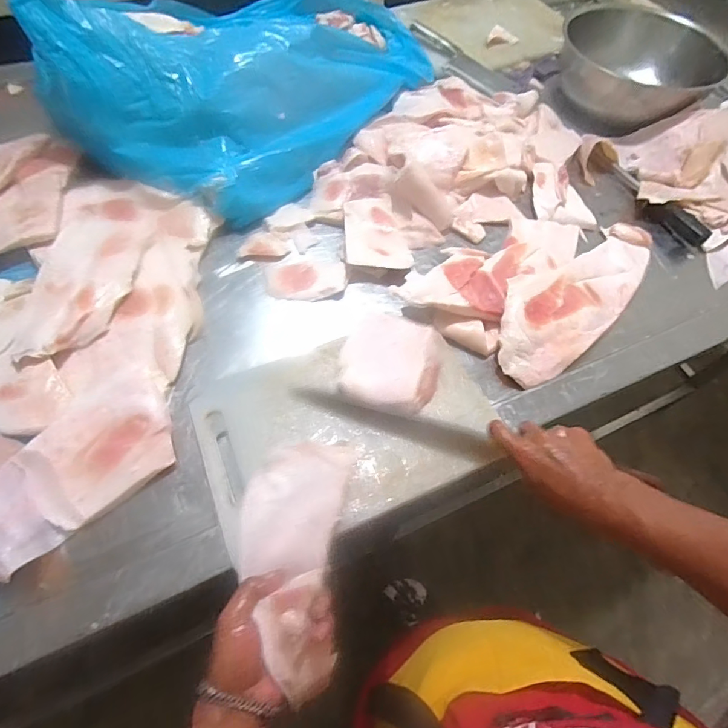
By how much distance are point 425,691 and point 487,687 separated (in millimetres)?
69

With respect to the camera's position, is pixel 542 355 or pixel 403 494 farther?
pixel 542 355

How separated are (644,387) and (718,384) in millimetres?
310

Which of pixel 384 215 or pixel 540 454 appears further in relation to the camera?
pixel 384 215

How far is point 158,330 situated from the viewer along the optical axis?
23.42 inches

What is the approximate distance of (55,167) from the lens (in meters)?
0.690

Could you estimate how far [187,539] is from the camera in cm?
47.8

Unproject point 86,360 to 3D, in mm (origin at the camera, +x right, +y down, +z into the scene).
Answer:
(-341, -4, 550)

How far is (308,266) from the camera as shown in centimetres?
67.7

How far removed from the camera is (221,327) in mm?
626

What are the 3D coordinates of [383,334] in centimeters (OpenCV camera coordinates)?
(2.6, -4.0, 60.2)

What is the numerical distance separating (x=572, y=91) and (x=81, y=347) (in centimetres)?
104.6

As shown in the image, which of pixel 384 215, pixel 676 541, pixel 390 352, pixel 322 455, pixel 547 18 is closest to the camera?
pixel 676 541

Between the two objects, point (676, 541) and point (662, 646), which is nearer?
point (676, 541)

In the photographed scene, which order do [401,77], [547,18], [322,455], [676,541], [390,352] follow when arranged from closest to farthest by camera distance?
[676,541] → [322,455] → [390,352] → [401,77] → [547,18]

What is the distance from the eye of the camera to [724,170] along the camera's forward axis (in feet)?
2.616

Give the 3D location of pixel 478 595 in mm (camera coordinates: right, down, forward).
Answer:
(302, 609, 1178)

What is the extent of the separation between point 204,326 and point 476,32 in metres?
0.961

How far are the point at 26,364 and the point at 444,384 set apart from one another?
1.652ft

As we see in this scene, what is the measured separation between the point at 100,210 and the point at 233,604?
605 millimetres

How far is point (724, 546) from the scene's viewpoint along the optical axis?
333 mm

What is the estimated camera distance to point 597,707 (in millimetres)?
366

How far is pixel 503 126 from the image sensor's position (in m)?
0.846
